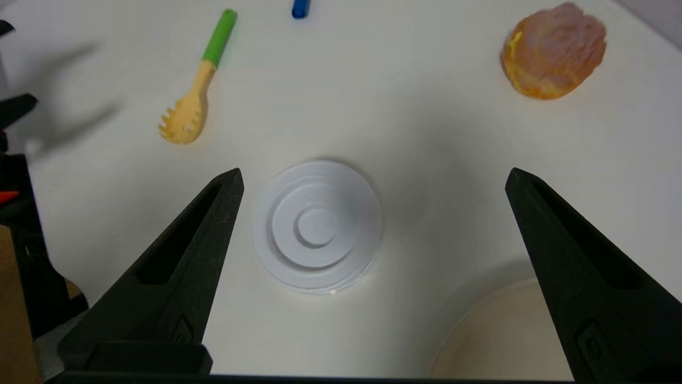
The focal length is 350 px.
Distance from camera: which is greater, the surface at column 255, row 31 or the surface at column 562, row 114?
That's the surface at column 255, row 31.
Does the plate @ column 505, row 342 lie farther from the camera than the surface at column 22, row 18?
No
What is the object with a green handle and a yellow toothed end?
It is a toy-like serving utensil, such as a pasta spoon.
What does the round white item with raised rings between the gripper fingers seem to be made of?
Plastic
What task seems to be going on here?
Picking up items from a table
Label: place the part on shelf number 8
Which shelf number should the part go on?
Shelf number 8
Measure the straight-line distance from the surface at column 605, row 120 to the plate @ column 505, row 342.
Approximately 231 millimetres.
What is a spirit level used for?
It is used to check whether a surface is perfectly horizontal or vertical.
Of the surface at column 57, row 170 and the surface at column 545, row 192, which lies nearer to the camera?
The surface at column 545, row 192 is the nearer one.
